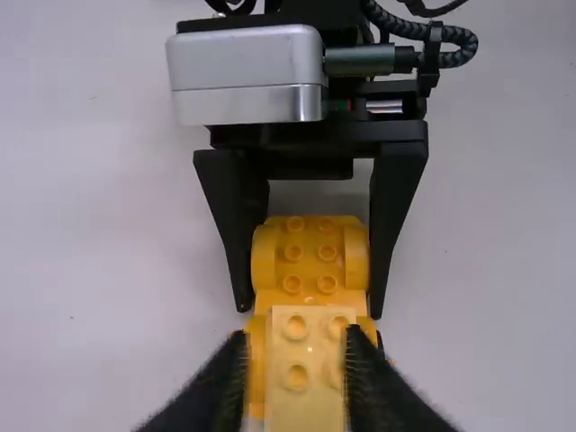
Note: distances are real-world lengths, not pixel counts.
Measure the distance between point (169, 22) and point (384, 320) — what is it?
1.164ft

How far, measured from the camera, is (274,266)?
164 mm

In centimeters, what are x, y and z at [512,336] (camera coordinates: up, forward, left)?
(-5.7, 16.9, -10.5)

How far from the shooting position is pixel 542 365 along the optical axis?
16.1 cm

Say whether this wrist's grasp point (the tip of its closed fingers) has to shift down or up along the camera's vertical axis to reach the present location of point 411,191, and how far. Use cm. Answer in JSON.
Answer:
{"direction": "up", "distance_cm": 4.6}

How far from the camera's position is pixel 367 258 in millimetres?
159

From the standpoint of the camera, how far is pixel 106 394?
161 mm

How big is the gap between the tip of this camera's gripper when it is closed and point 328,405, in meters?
0.048

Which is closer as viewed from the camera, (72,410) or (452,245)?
(72,410)

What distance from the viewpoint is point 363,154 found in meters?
0.153

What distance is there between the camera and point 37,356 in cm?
17.1

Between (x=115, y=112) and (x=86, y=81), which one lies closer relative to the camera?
(x=115, y=112)

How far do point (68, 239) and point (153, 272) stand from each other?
0.061m

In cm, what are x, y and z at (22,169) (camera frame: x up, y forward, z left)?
(3.5, 24.5, 19.2)

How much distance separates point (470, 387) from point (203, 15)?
1.277ft

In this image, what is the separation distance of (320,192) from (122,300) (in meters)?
0.129

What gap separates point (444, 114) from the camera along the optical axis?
260 millimetres

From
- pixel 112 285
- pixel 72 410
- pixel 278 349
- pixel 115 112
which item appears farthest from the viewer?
pixel 115 112

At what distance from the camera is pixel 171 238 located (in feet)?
0.681

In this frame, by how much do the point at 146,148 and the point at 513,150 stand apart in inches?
10.09

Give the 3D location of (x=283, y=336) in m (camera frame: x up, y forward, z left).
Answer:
(-0.045, 0.135, 0.005)

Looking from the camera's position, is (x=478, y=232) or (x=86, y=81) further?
(x=86, y=81)

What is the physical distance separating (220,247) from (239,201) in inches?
2.26

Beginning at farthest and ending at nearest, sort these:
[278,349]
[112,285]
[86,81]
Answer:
1. [86,81]
2. [112,285]
3. [278,349]

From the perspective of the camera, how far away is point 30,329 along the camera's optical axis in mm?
179

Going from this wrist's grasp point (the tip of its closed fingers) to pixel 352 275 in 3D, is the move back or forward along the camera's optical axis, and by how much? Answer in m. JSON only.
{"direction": "forward", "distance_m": 0.065}

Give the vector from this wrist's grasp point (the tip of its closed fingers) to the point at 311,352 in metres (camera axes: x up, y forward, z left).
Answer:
(-0.015, 0.036, -0.006)
